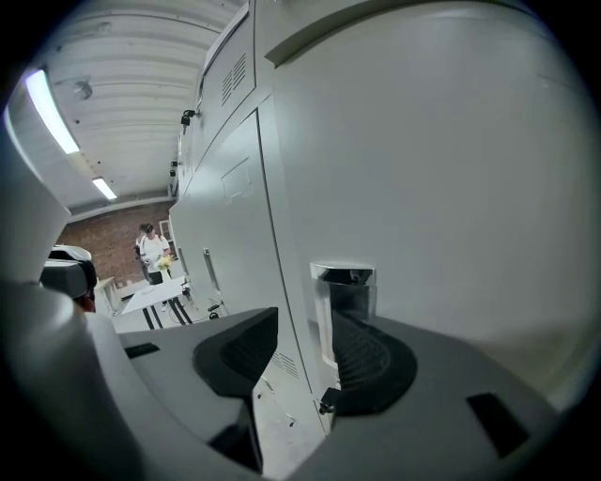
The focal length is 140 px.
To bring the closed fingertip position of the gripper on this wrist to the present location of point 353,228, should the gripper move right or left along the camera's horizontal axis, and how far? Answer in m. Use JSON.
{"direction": "right", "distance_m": 0.035}

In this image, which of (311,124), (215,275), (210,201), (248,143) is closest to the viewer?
(311,124)

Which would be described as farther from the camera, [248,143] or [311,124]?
[248,143]

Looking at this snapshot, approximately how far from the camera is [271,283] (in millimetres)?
148

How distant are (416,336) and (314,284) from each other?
8.3 centimetres

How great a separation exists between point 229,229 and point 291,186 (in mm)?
127

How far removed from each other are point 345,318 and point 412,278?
4.8cm

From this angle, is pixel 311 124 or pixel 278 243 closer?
pixel 311 124

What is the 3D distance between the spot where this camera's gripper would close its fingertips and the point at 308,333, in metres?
0.052

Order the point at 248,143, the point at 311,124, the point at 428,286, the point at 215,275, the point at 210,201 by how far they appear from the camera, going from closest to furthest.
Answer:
the point at 428,286
the point at 311,124
the point at 248,143
the point at 210,201
the point at 215,275

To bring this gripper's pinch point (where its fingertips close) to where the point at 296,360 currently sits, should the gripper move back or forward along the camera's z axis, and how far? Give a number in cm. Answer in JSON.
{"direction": "forward", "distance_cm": 6.1}

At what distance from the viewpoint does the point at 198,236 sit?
28.9cm

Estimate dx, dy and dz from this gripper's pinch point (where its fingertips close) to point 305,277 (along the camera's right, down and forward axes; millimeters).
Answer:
(10, -22, 4)

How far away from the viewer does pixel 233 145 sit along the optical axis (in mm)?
140

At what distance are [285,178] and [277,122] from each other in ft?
0.162

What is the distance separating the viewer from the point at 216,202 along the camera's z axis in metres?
0.195

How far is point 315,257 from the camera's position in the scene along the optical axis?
98 millimetres

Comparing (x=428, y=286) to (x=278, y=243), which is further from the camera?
(x=278, y=243)

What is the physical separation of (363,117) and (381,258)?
0.076 metres

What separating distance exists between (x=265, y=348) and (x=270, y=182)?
0.123 metres

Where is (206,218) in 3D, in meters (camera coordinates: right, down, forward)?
(-0.182, -0.039, 0.236)

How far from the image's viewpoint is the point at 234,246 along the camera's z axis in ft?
0.602

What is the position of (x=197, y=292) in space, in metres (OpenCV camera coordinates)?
(-0.382, 0.195, 0.431)

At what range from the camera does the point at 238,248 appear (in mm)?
176

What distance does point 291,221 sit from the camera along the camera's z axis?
0.107 metres

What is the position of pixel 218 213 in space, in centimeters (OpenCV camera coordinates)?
(-12.9, -3.9, 19.7)

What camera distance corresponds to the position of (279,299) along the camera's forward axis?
0.147 meters
